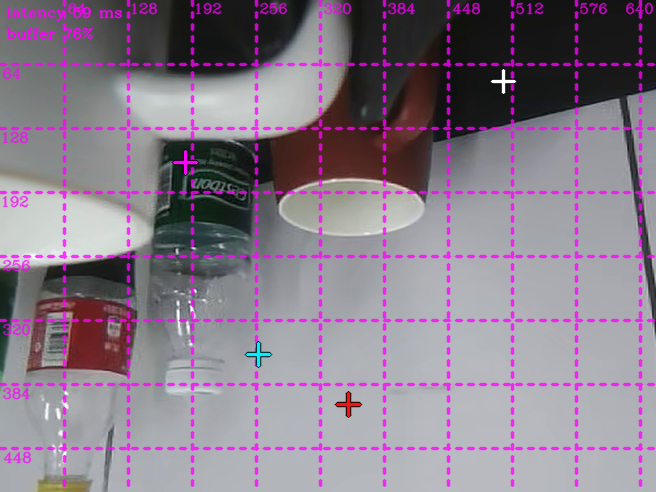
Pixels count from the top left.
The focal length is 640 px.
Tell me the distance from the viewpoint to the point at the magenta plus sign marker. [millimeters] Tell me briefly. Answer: Estimated at 206 millimeters.
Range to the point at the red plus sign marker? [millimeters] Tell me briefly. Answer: Estimated at 233 millimeters.
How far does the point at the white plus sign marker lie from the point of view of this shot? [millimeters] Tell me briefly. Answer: The depth is 205 millimeters.
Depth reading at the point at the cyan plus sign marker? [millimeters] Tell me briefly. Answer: I'd say 256 millimeters.
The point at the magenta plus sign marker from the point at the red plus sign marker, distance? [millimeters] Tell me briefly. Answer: They're about 103 millimeters apart.
